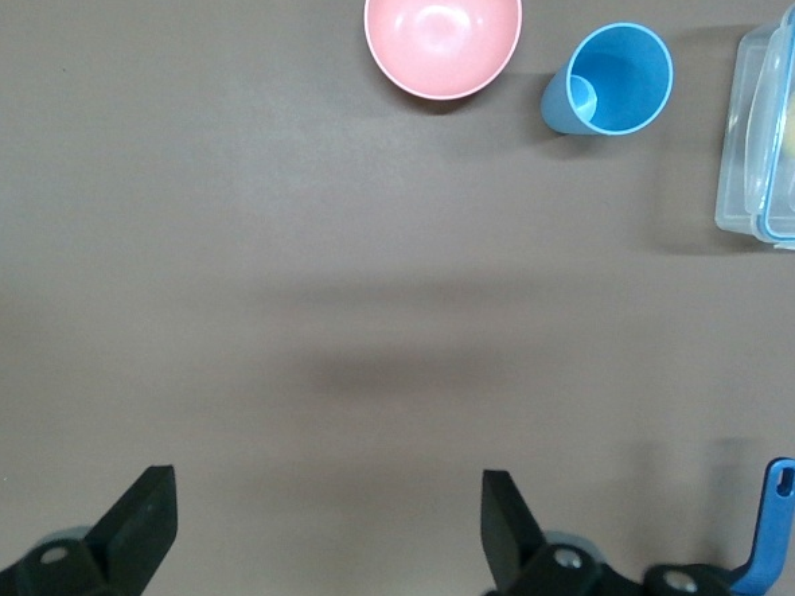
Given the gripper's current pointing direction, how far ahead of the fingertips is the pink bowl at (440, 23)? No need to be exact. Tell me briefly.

35cm from the fingertips.

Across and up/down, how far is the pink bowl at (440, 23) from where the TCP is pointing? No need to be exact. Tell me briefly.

Approximately 8cm to the right and 27cm up.

